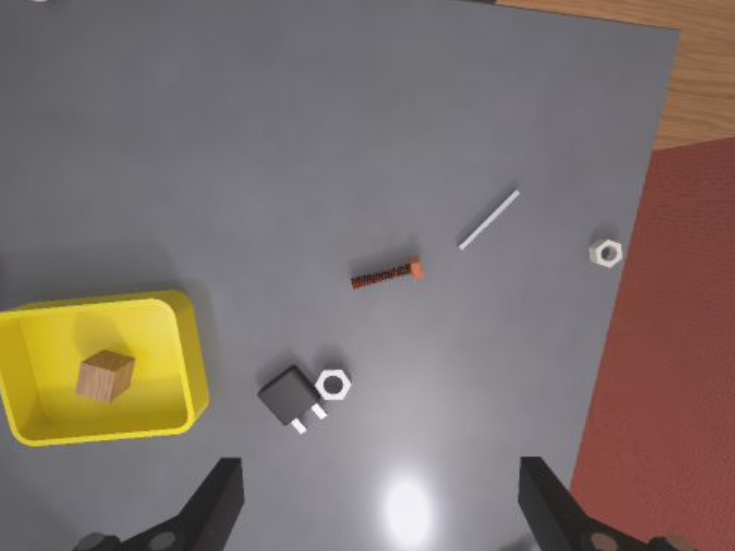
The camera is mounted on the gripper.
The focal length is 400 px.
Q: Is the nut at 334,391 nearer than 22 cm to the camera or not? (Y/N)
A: N
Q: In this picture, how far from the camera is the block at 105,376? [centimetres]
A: 30.5 cm
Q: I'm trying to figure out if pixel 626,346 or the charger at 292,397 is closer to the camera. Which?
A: The charger at 292,397
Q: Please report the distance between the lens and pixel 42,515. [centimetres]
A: 36.3 cm
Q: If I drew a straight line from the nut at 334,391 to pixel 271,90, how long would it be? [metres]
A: 0.240 m
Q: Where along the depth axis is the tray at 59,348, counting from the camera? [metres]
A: 0.329 m
